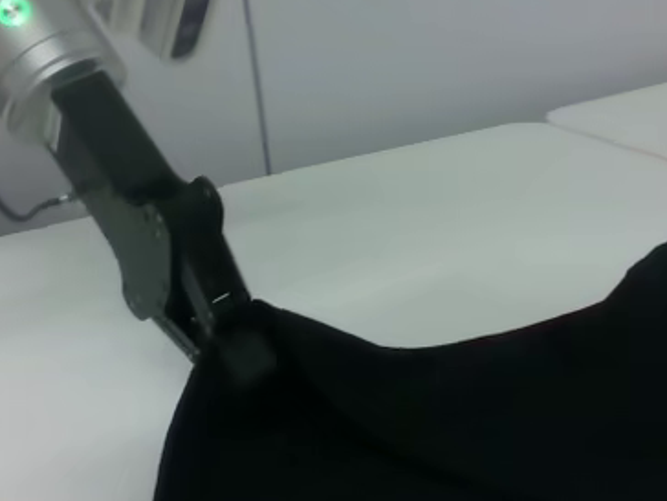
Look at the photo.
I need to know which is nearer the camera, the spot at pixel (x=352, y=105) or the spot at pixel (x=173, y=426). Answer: spot at pixel (x=173, y=426)
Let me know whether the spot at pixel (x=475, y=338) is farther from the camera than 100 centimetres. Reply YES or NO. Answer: NO
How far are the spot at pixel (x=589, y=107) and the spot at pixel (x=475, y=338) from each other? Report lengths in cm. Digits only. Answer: 43.8
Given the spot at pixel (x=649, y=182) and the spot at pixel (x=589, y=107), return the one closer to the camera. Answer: spot at pixel (x=649, y=182)
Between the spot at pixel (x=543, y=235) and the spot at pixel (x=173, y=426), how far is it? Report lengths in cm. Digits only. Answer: 26.4
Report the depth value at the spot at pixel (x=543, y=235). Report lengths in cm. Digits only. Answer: 62.3
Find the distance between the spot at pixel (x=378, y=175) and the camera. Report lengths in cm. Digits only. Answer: 76.7
